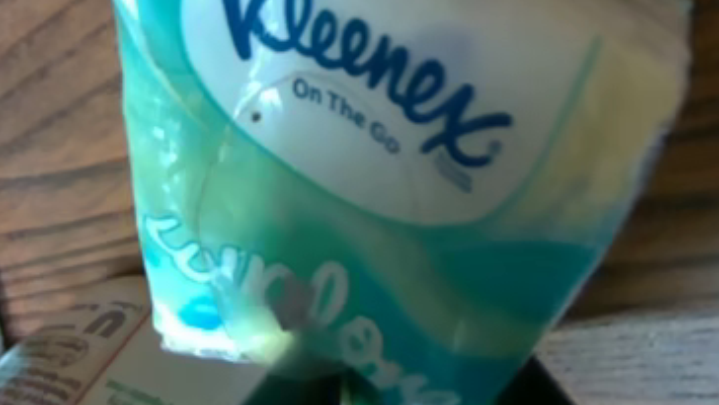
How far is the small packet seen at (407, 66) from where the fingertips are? 5.3 cm
